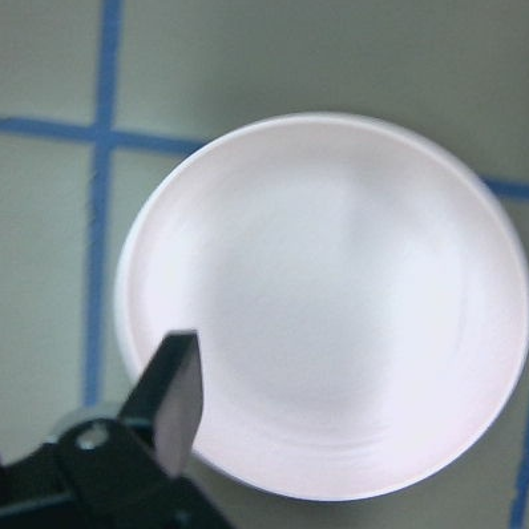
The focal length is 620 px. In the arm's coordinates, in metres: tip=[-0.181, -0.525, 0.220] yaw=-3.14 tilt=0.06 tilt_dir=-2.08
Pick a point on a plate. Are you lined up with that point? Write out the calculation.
Plate: pixel (343, 266)
Where the gripper would land: (359, 220)
Gap right in the picture ≈ -0.009 m
Gap up in the picture ≈ -0.027 m
Picture right, in the arm's axes = (cos(yaw), sin(yaw)) = (cos(-3.14), sin(-3.14)) = (-1.000, -0.002)
Picture up, in the arm's axes = (-sin(yaw), cos(yaw)) = (0.002, -1.000)
Move = gap right * picture right + gap up * picture up = -0.009 * (-1.000, -0.002) + (-0.027) * (0.002, -1.000) = (0.009, 0.027) m
Target = tip + move = (-0.181, -0.525) + (0.009, 0.027) = (-0.172, -0.498) m
Length of the move = sqrt(0.009^2 + 0.027^2) = 0.028 m
Lined up (within 0.02 m)? 0.028 >= 0.02, so no
